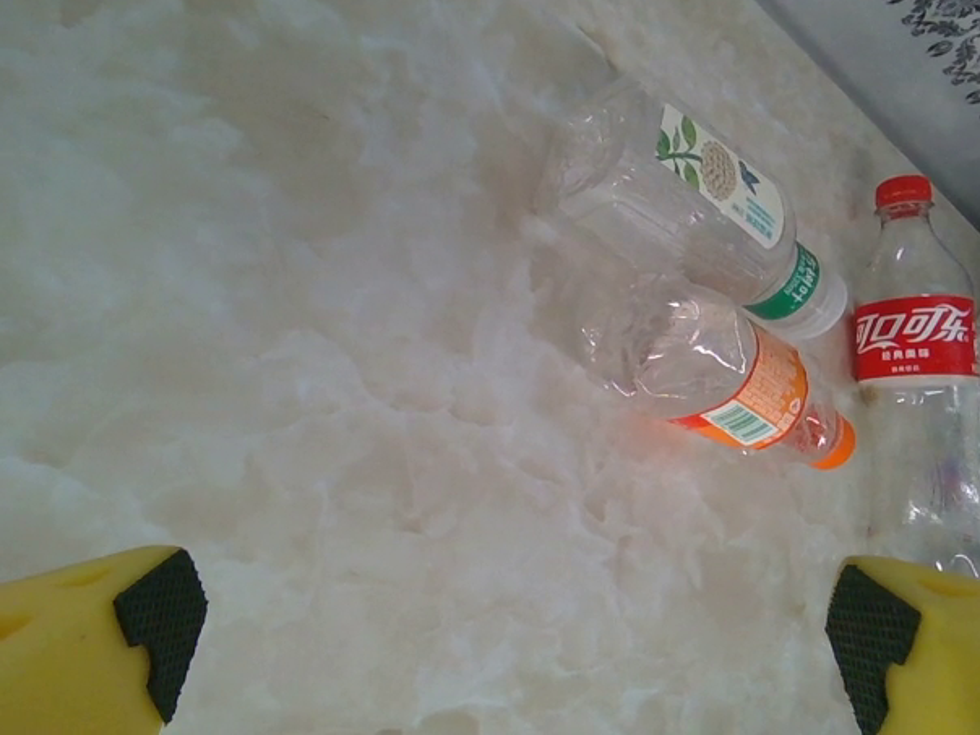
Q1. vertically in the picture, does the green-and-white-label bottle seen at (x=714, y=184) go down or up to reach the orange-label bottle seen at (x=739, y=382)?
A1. down

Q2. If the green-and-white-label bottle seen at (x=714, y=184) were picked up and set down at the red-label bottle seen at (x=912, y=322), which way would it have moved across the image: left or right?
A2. right

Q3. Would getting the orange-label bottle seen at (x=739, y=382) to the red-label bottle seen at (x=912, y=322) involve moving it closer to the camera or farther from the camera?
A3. farther

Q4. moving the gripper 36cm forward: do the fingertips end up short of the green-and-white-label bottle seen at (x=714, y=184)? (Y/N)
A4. N

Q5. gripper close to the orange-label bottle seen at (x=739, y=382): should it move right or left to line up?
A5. right

